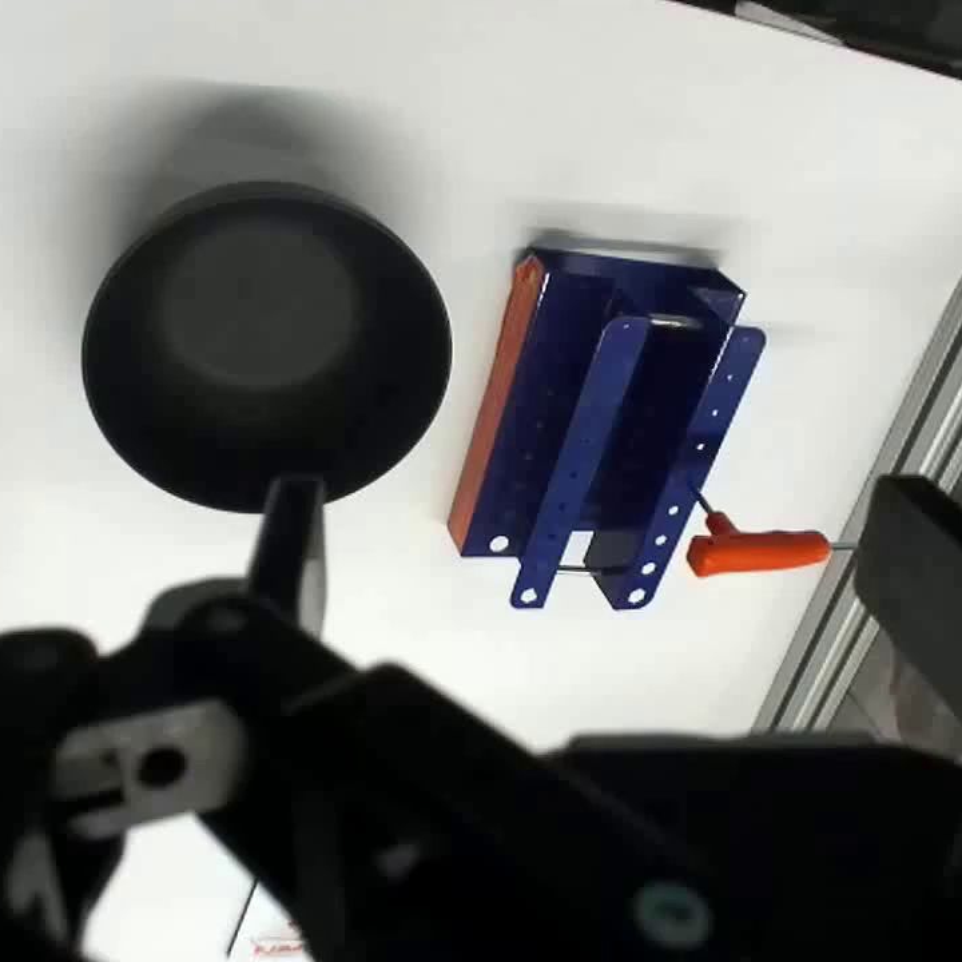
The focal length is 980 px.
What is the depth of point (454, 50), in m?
0.50
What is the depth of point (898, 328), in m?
0.65
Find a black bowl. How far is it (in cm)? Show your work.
Pixel: (266, 349)
Opposite edges: (146, 234), (384, 472)
Span in pixels = sqrt((384 - 146)**2 + (472 - 234)**2) = 337 px
Physical span ~ 17.7 cm
Distance from the camera = focal length * physical span / span in pixels = 980 * 17.7 / 337 = 51.5 cm
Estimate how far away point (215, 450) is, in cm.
55.1
